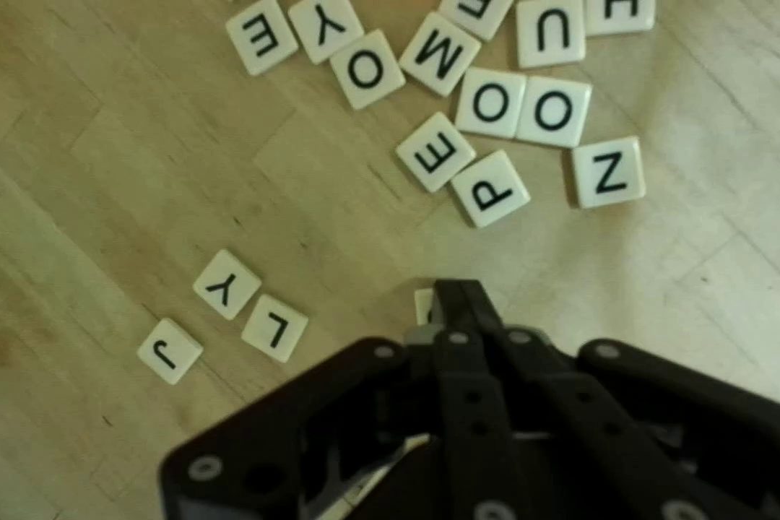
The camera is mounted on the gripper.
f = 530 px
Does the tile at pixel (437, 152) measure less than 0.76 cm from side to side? No.
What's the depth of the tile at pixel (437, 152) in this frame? It's about 16.7 cm away.
